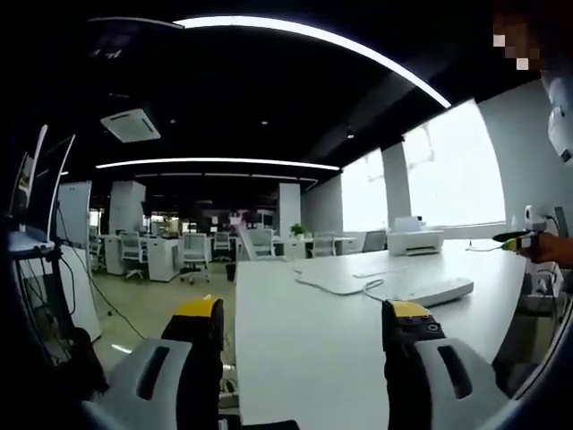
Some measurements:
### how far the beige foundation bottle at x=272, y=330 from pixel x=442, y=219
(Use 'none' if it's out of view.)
none

### Which object has the greater depth, pixel x=156, y=261 or pixel x=349, y=176?
pixel x=349, y=176

### Checking: how far is pixel x=443, y=193 from my camera right now?
approx. 7.4 ft

### Does this frame include the table?
yes

